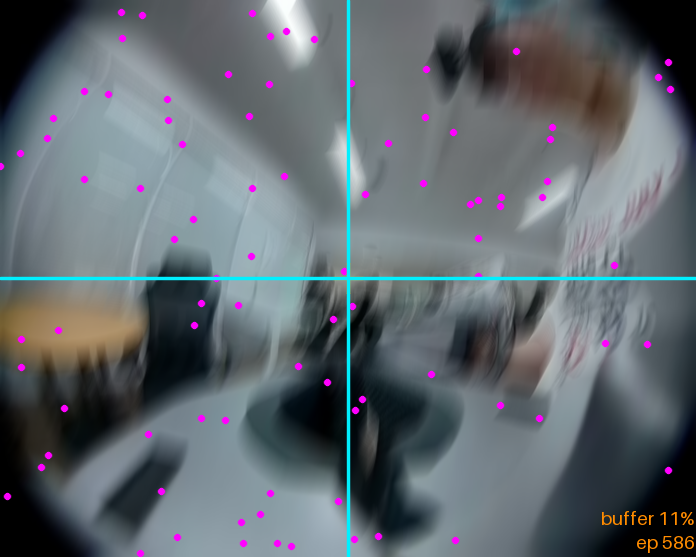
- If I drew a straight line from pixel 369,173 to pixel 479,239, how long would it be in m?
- about 2.70 metres
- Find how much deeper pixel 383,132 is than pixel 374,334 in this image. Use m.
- about 1.86 metres
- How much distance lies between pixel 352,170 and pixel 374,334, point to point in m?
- about 2.42 metres
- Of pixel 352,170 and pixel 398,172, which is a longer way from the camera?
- pixel 398,172
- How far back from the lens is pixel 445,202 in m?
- about 3.13 metres
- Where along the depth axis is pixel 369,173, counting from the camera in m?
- about 3.00 metres
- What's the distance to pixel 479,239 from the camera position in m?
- about 2.92 metres
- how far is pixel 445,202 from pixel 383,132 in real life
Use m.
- about 2.05 metres
